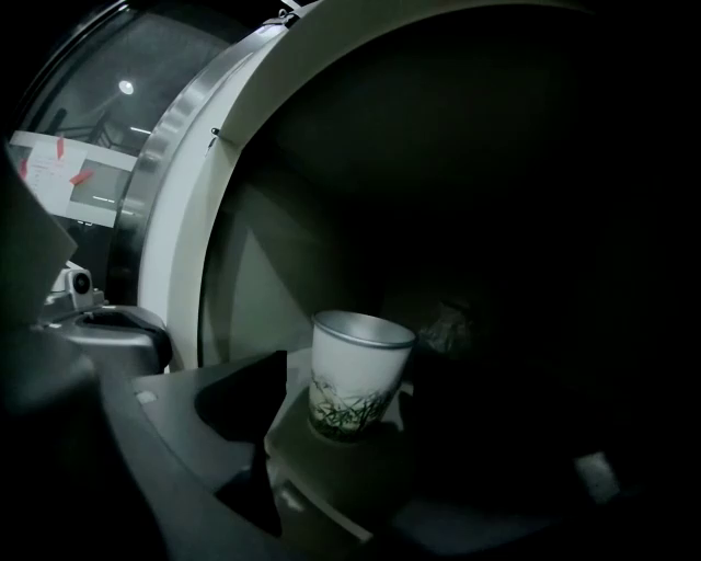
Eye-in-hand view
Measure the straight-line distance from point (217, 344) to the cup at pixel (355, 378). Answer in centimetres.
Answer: 14.9 cm
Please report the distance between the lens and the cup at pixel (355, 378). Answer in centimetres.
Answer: 8.0 cm
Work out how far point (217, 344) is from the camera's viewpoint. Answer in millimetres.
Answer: 134 mm
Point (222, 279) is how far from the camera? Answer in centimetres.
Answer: 13.8 cm
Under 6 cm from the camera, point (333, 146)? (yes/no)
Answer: No
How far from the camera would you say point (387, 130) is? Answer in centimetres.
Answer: 8.3 cm
